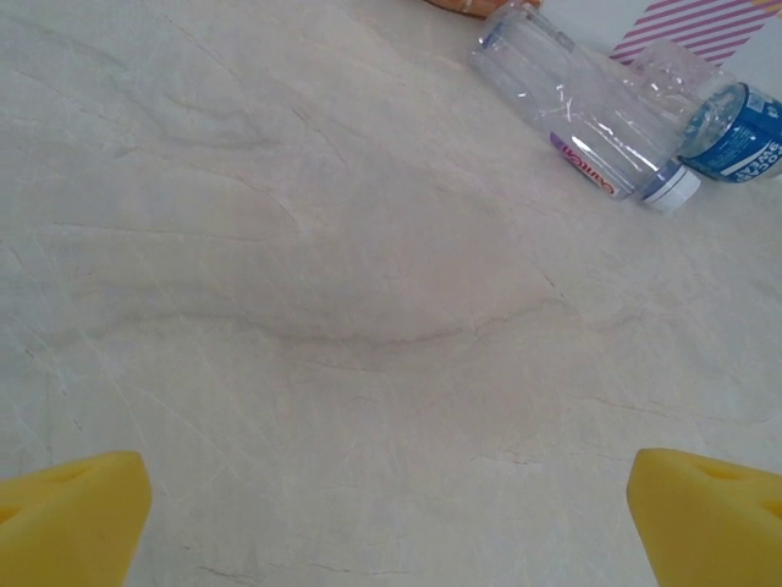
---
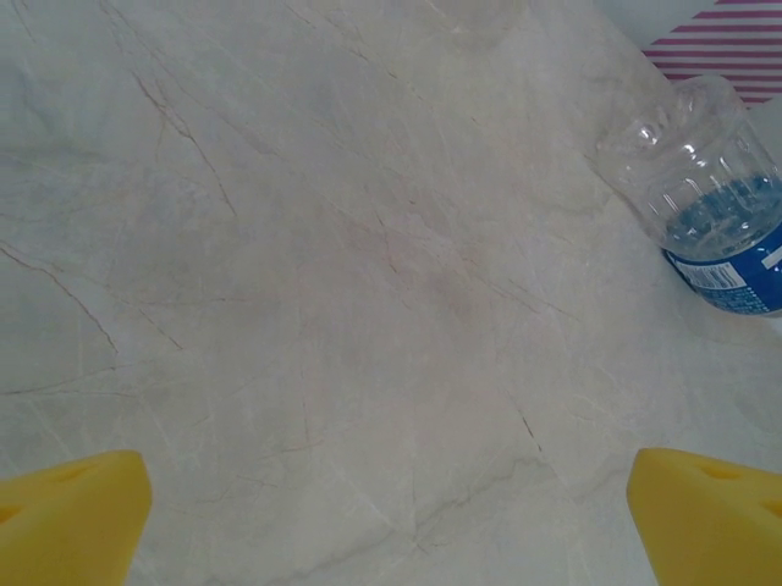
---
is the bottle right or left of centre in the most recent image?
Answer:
right
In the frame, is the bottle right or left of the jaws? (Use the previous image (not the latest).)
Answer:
right
